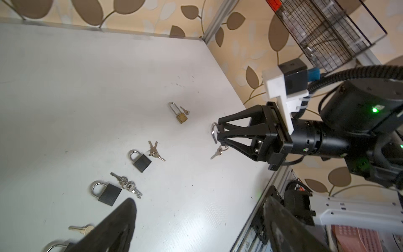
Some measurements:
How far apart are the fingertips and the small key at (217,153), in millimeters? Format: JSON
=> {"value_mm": 382}
